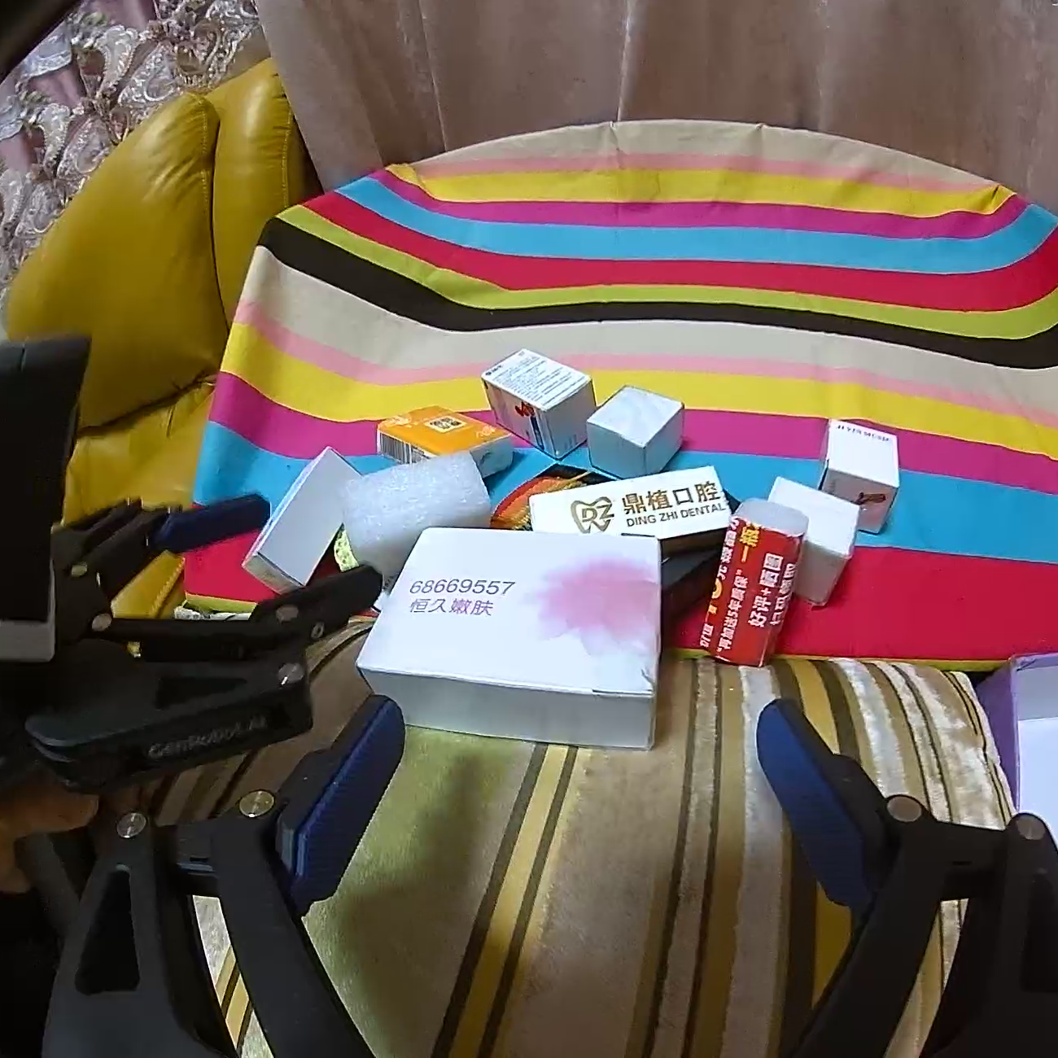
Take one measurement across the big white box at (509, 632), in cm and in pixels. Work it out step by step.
True size ≈ 6.7 cm
Edges: (504, 736), (514, 533)
Size in pixels = √((514 - 504)² + (736 - 533)²) = 203 px
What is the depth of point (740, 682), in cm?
17.3
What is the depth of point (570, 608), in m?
0.147
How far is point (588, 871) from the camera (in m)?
0.115
